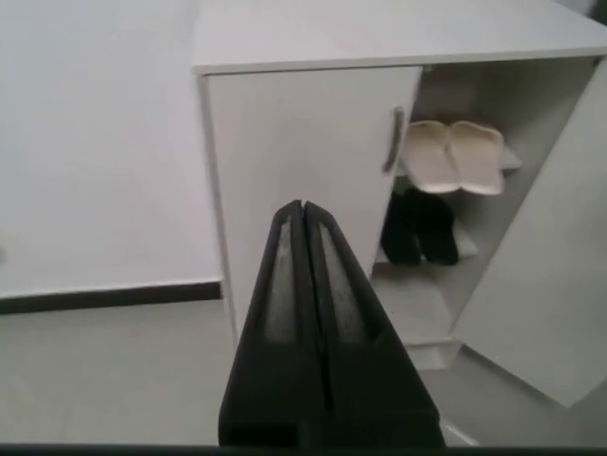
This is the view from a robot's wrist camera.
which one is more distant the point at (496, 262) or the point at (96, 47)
The point at (496, 262)
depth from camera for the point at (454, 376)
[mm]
1024 mm
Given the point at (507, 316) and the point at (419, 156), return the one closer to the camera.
The point at (419, 156)
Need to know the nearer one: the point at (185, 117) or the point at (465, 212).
The point at (185, 117)
